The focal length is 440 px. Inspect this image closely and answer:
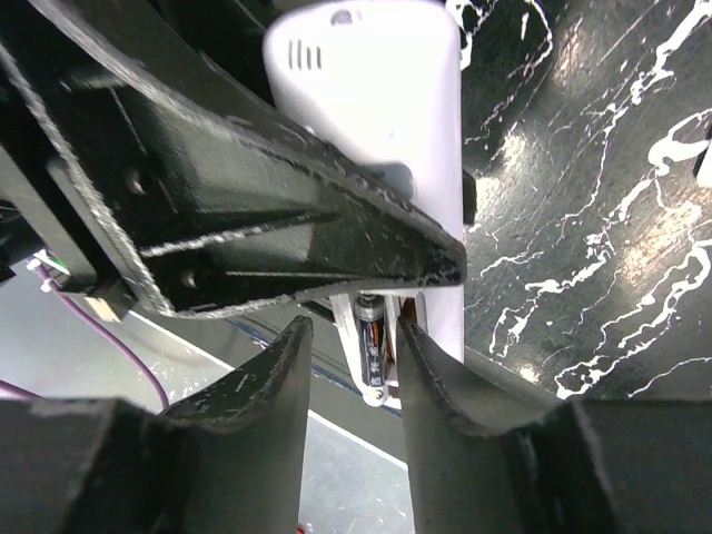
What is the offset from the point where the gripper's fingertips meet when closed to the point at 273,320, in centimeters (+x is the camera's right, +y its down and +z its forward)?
(-7.5, 2.4, 23.6)

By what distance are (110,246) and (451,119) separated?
0.087 m

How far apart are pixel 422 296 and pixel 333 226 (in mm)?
40

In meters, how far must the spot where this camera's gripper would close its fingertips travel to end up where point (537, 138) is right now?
0.164

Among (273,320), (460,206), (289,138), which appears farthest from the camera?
(273,320)

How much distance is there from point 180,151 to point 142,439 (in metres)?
0.077

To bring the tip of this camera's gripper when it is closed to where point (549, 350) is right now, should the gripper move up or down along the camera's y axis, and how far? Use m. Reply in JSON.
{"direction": "down", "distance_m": 0.037}

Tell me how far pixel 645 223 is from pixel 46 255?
524mm

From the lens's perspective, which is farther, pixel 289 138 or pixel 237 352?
pixel 237 352

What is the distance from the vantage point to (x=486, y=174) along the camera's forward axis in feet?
0.850

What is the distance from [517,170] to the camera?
0.252 meters

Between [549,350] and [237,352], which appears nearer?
[549,350]

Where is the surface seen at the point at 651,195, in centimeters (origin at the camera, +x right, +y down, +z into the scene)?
(15.9, -4.2, 23.6)

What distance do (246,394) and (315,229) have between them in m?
0.044

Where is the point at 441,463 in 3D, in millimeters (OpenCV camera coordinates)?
(14, 33, 75)

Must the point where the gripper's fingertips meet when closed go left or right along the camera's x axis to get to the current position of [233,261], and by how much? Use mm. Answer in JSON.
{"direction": "left", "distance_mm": 34}

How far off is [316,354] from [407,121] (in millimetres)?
316

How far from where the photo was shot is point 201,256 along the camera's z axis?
12.2 cm

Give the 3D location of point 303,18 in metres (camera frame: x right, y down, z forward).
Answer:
(-0.012, -0.055, 0.093)

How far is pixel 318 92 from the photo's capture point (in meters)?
0.094

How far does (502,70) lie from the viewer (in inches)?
9.00

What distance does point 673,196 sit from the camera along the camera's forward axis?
23.3 centimetres

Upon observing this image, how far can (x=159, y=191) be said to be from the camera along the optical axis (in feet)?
0.352

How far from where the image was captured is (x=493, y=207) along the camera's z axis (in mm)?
268

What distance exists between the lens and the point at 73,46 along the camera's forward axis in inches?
3.36

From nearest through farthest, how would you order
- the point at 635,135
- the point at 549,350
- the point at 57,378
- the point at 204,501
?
1. the point at 204,501
2. the point at 635,135
3. the point at 549,350
4. the point at 57,378

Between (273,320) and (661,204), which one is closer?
(661,204)
